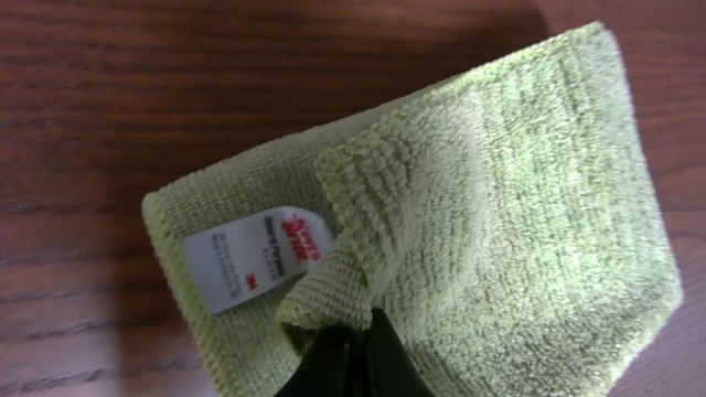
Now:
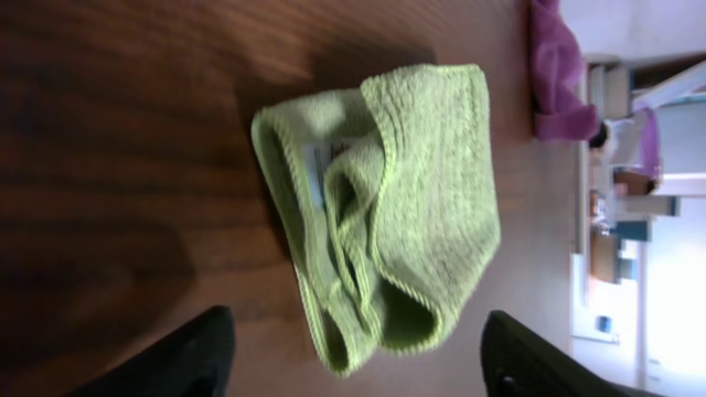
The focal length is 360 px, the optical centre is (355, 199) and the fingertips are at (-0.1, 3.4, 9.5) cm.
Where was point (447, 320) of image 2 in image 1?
out of view
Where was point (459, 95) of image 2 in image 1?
[535, 95]
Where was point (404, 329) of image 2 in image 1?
out of view
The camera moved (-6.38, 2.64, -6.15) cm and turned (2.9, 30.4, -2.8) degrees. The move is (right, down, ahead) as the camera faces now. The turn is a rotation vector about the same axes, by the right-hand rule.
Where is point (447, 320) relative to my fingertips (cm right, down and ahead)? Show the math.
In image 1: out of view, so can't triangulate
Depth ≈ 14.8 cm
Right of the camera = (x − centre x) × depth / focal length = (447 − 355) × 14.8 / 360 = 3.8 cm
Down from the camera = (y − centre y) × depth / focal length = (320 − 199) × 14.8 / 360 = 5.0 cm
Offset = (right, down, depth) − fingertips = (3.8, 5.0, 14.8) − (-0.1, 3.4, 9.5) = (3.9, 1.6, 5.3) cm
Is that point where the fingertips would close? no
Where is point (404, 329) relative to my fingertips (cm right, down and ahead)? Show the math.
In image 1: out of view, so can't triangulate
Depth ≈ 14.7 cm
Right of the camera = (x − centre x) × depth / focal length = (404 − 355) × 14.7 / 360 = 2.0 cm
Down from the camera = (y − centre y) × depth / focal length = (329 − 199) × 14.7 / 360 = 5.3 cm
Offset = (right, down, depth) − fingertips = (2.0, 5.3, 14.7) − (-0.1, 3.4, 9.5) = (2.1, 1.9, 5.2) cm
Is that point where the fingertips would close? no
